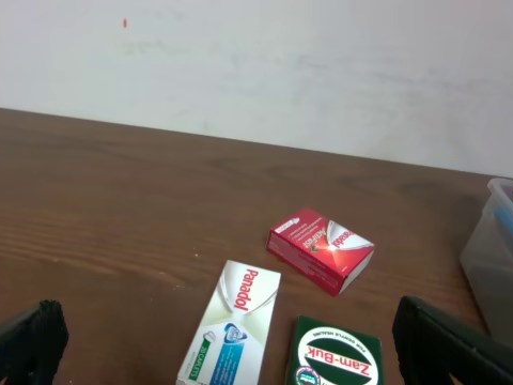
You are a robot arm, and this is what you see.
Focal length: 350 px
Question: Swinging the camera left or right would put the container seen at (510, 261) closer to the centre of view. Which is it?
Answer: right

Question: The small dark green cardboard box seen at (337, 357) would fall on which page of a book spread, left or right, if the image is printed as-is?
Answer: right

